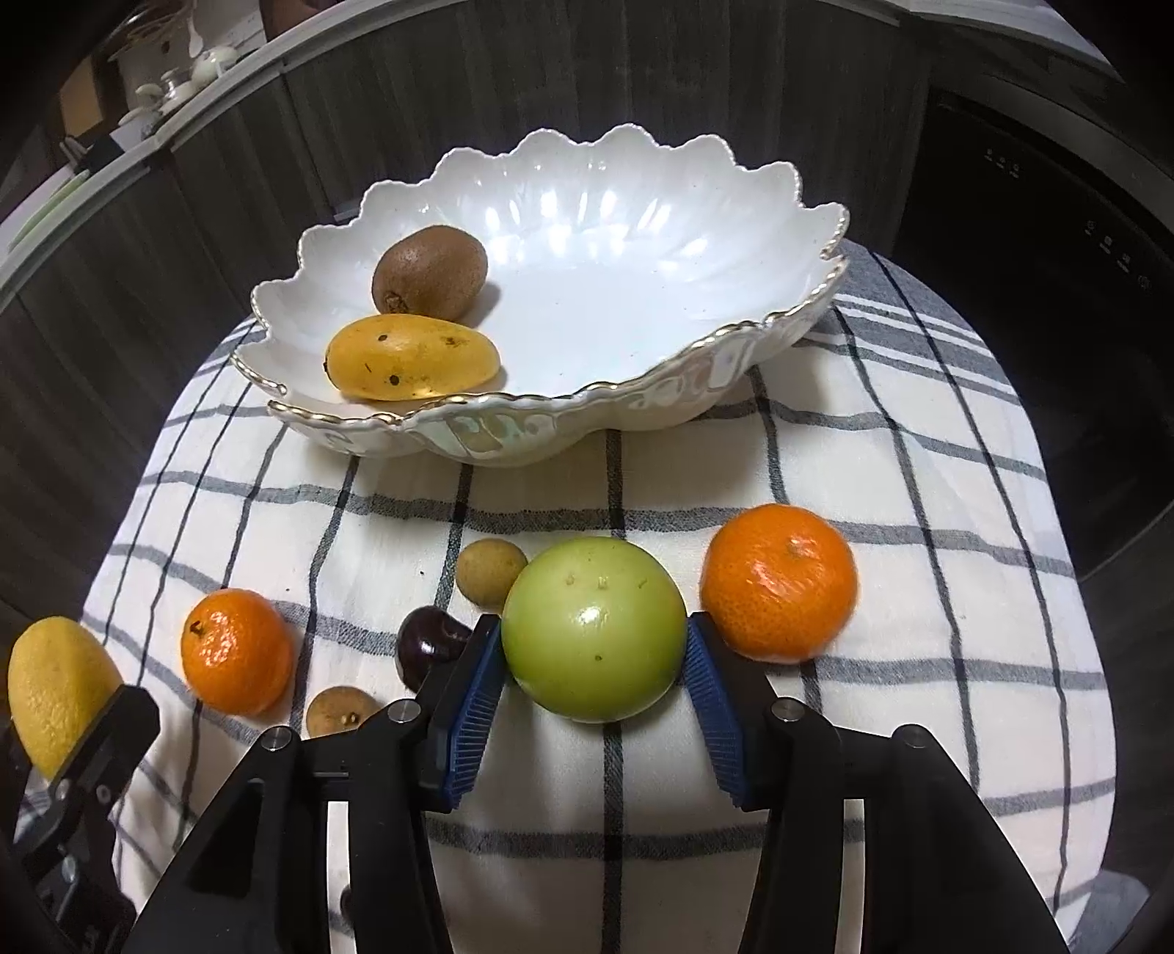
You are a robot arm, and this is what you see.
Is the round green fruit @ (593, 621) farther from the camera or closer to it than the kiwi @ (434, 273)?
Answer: closer
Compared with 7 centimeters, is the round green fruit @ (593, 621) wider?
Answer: no
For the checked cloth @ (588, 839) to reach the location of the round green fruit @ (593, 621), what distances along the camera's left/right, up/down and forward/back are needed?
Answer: 0.1 centimeters right, 7.2 centimeters up and 1.3 centimeters back
